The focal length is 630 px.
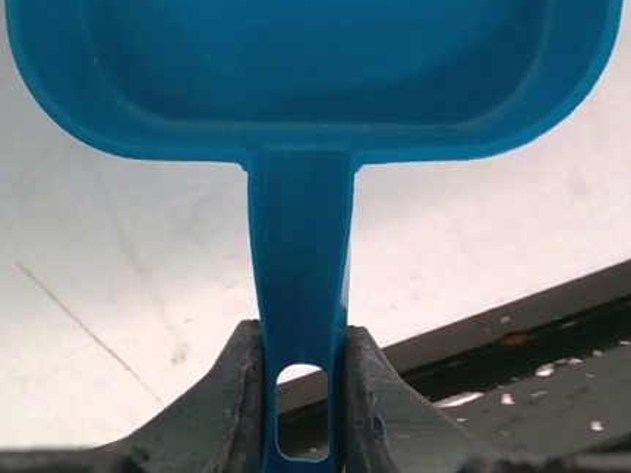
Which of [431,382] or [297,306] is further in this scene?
[431,382]

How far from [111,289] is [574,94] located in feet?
0.509

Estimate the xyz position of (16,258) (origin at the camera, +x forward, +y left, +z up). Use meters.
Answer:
(0.206, 0.098, -0.007)

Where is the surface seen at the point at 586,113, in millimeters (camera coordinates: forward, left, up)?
(206, -88, 40)

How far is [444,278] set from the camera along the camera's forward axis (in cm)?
21.8

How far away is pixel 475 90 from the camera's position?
133 millimetres

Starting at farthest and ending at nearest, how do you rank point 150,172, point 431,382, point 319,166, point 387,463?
point 431,382 → point 150,172 → point 319,166 → point 387,463

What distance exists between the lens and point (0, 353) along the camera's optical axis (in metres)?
0.214

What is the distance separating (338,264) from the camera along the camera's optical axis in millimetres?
125

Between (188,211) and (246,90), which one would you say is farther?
(188,211)

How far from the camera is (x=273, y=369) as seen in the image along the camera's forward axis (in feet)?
0.424

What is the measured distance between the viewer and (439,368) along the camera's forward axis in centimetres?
22.9

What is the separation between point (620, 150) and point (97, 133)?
0.169 m

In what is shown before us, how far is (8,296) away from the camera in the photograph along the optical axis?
0.685 ft

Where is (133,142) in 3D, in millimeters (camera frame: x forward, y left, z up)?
(123, 35, 18)

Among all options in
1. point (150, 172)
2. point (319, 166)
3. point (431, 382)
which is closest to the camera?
point (319, 166)

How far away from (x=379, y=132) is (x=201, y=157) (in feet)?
0.122

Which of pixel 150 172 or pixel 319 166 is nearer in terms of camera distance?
pixel 319 166

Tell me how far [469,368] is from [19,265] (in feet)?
0.526

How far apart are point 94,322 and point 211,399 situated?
0.424 ft

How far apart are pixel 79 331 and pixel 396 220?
11.4cm

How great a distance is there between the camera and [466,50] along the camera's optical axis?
0.435 ft

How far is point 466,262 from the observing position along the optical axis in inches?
8.53
